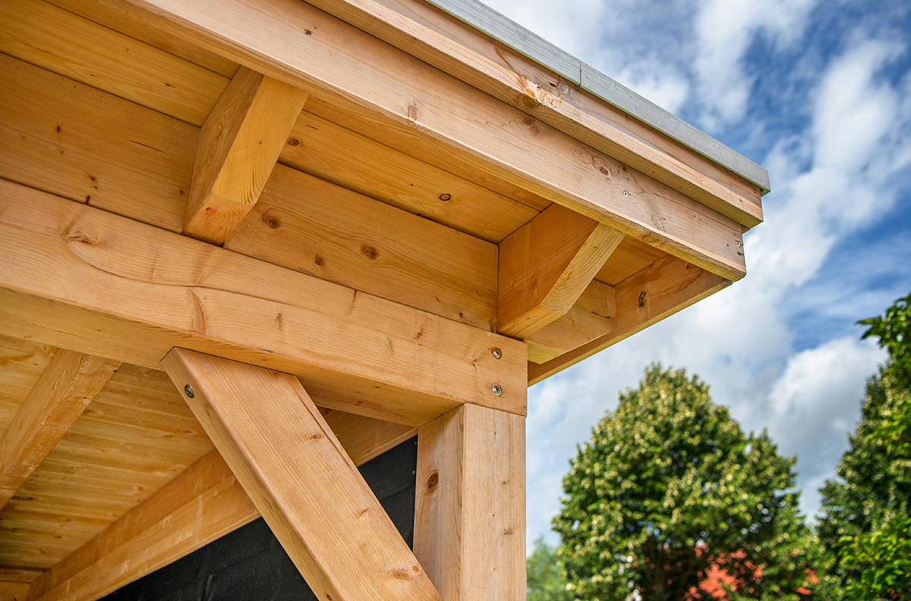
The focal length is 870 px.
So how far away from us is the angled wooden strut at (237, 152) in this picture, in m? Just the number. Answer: 1.43
